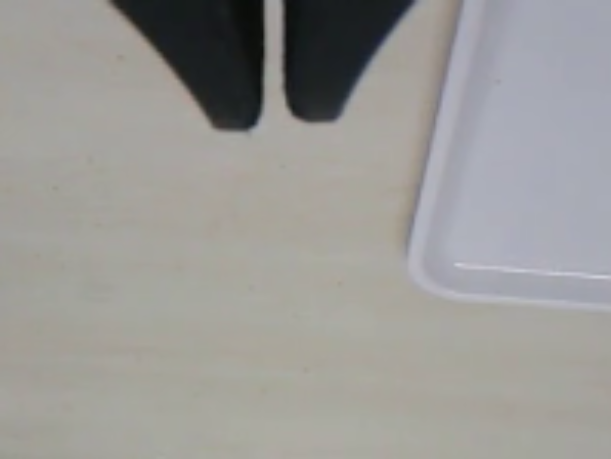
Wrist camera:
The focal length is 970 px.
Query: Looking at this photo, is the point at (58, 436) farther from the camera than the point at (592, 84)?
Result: Yes.
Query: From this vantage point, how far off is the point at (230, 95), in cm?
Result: 10.6 cm.
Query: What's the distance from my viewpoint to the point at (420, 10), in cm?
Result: 34.6 cm.
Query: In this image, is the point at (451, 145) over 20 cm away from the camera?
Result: Yes.
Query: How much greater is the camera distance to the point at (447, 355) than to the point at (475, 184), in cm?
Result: 10.8 cm.
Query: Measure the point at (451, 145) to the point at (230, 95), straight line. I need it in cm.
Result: 29.4 cm.
